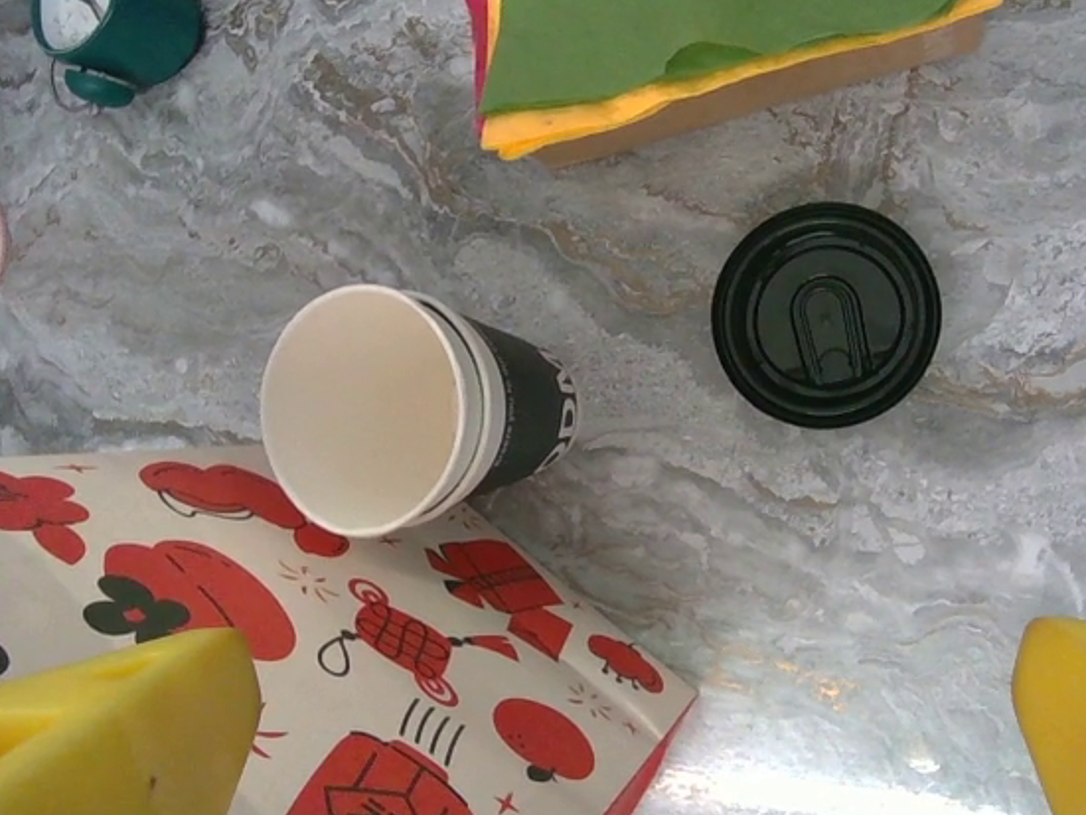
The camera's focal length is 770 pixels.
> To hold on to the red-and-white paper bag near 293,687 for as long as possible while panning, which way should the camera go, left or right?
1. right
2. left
2.
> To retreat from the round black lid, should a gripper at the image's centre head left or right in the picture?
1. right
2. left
2.
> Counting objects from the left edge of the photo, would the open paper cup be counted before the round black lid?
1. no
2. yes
2.
